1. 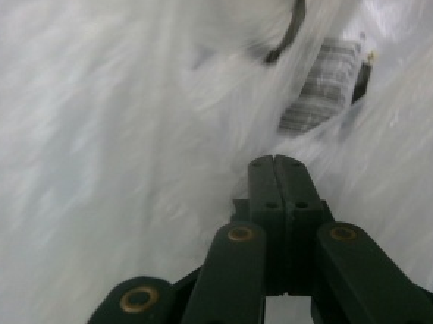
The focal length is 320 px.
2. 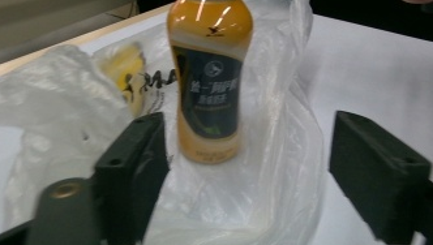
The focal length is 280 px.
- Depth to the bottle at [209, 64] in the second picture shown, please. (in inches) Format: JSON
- {"result_in": 7.5}
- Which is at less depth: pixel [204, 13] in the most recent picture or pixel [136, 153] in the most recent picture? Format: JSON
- {"result": "pixel [136, 153] in the most recent picture"}
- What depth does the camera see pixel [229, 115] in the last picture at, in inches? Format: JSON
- {"result_in": 8.9}
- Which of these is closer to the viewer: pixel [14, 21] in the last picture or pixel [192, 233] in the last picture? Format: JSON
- {"result": "pixel [192, 233] in the last picture"}
